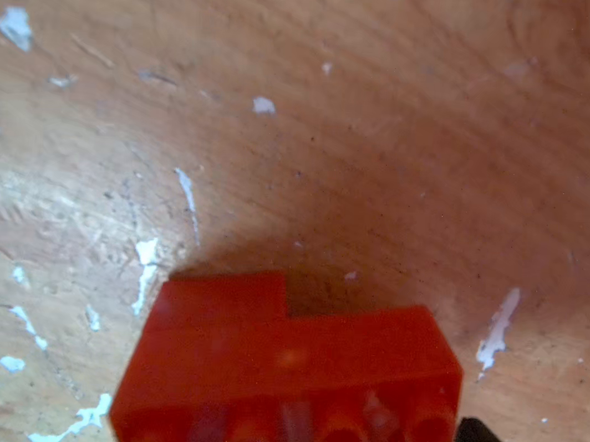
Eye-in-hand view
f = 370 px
**How much extra depth does the surface at (x=111, y=355) have over the surface at (x=498, y=30) in millimetres? Digits only.**
31

**The surface at (x=271, y=233) — depth in millimetres? Digits only.**
97

**Please compute the straight-line distance between the surface at (x=118, y=427) and the surface at (x=271, y=233). Report lengths in millimetres. Digits only.**
50

**What's the camera depth reading for the surface at (x=588, y=198) in millimetres? Digits only.**
95

